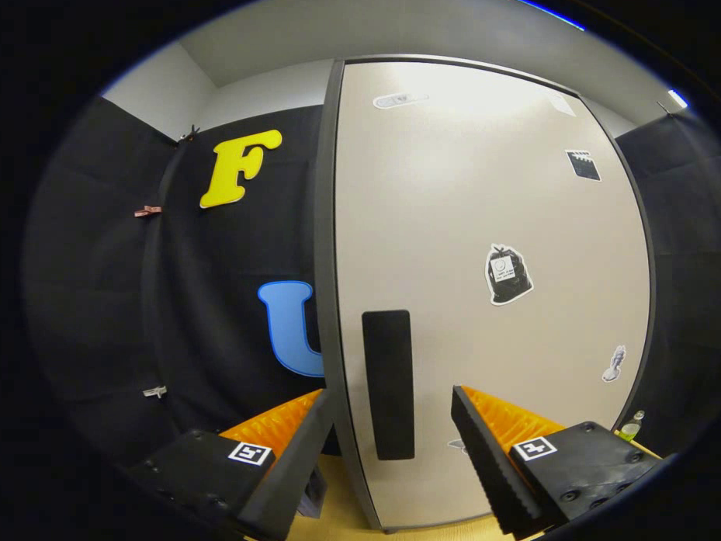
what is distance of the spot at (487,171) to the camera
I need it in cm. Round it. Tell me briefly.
Looks like 20 centimetres.
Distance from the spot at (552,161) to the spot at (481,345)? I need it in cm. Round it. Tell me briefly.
About 23 centimetres.
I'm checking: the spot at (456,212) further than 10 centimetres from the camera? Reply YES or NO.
YES
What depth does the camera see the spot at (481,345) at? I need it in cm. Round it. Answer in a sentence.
The depth is 18 centimetres.
